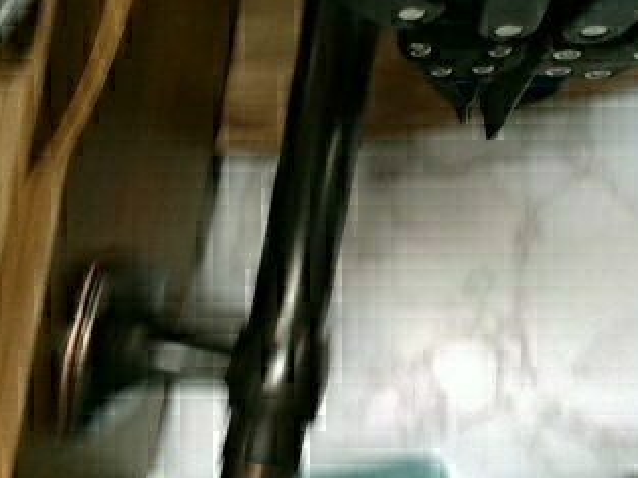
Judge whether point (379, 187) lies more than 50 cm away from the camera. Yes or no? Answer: No
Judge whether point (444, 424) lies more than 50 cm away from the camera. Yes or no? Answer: No
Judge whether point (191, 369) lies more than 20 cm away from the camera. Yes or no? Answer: No
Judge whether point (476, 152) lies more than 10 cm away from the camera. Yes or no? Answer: Yes
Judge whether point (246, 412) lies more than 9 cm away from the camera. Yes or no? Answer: Yes
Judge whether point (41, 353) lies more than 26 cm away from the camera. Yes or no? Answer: No
